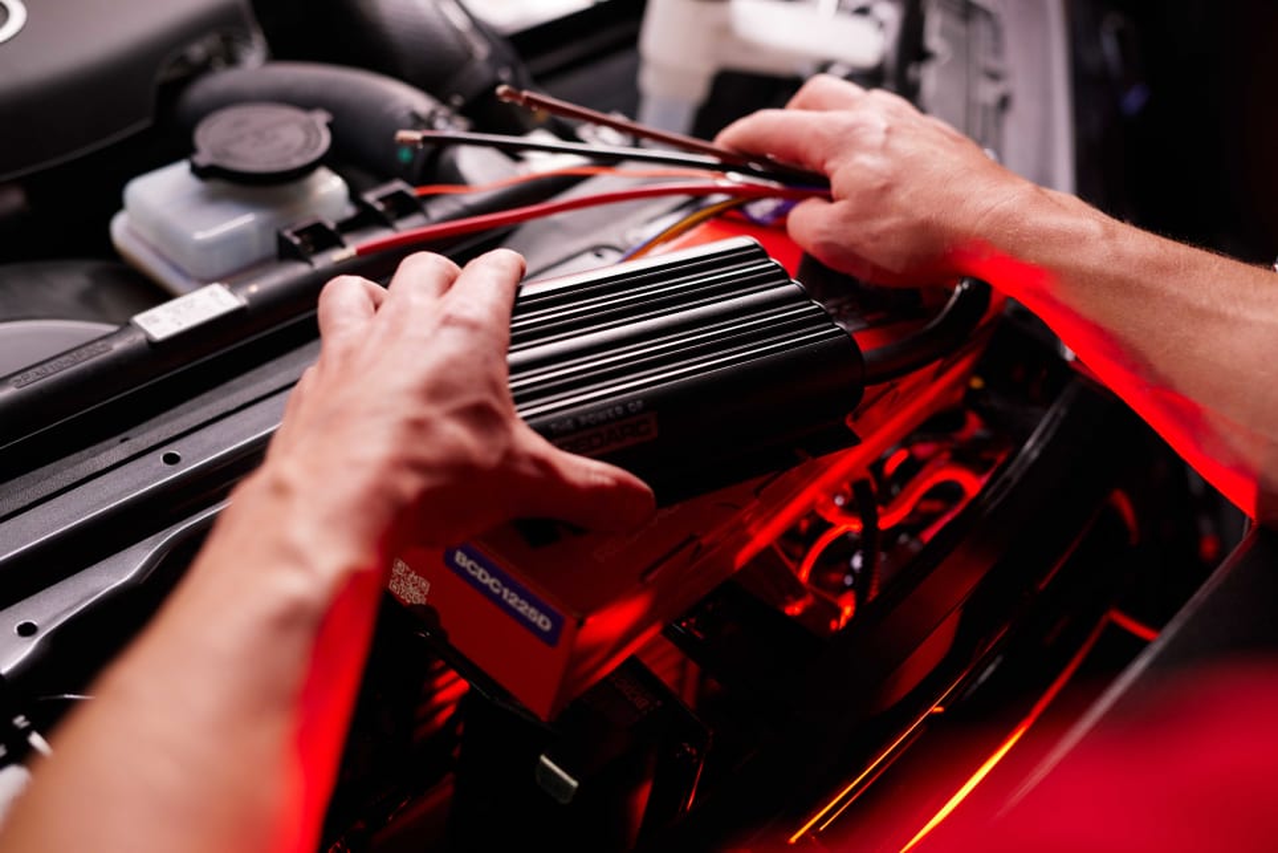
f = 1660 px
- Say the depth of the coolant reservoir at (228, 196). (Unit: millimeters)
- Estimated at 742 mm.
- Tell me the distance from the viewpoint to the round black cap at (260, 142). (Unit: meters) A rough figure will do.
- Somewhere near 0.75 m.
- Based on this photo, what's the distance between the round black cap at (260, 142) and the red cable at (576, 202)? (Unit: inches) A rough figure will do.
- Somewhere around 6 in.
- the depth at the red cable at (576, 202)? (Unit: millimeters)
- The depth is 715 mm.
